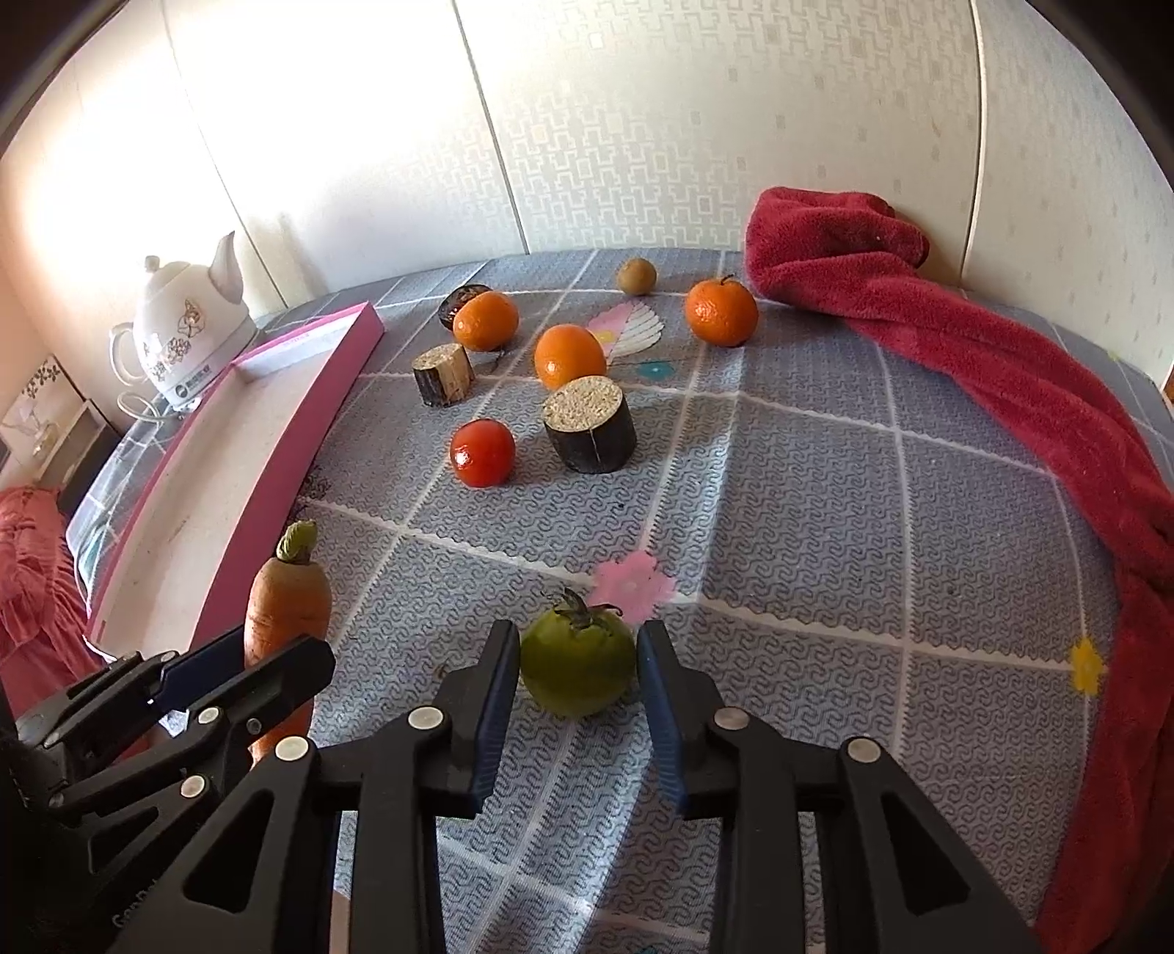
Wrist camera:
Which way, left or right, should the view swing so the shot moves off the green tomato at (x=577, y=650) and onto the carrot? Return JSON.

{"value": "left"}

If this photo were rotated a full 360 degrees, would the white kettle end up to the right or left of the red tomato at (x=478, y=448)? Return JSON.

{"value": "left"}

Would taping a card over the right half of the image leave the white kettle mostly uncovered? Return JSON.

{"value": "yes"}

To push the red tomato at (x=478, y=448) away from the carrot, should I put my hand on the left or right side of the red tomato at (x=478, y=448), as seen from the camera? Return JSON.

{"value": "left"}

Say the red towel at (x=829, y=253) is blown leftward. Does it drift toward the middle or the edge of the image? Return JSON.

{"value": "the middle"}

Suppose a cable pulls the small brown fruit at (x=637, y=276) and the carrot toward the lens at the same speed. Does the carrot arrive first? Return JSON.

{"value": "yes"}

